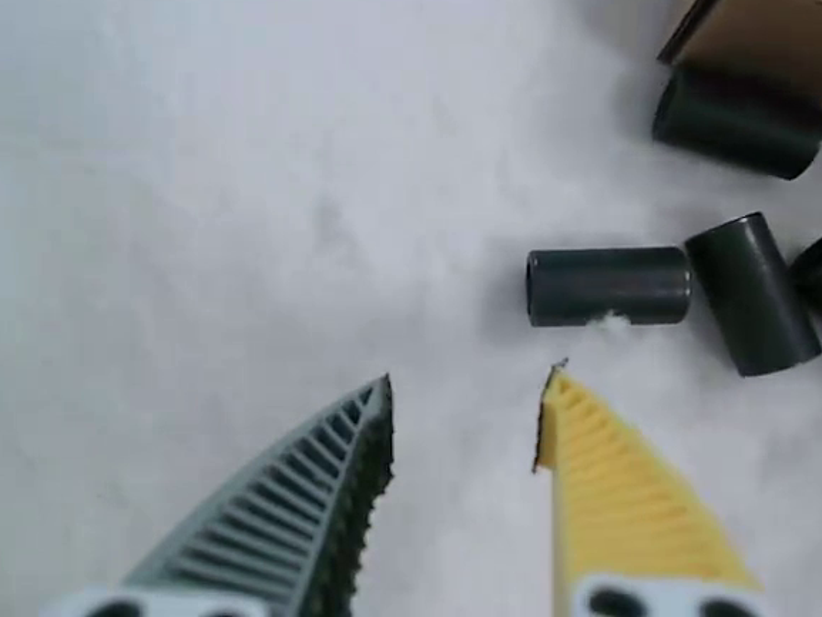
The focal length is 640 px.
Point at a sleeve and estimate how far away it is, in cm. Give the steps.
Position in the image: (607, 287)
Edges: (526, 287), (690, 285)
Size in pixels = sqrt((690 - 526)^2 + (287 - 285)^2) = 164 px
Real size ≈ 3.5 cm
Distance from the camera = focal length * real size / size in pixels = 640 * 3.5 / 164 = 13.7 cm
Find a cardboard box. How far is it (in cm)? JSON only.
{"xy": [782, 33], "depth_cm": 13.3}
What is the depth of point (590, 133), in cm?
16.2
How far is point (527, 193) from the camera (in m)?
0.16
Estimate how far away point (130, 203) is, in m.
0.16
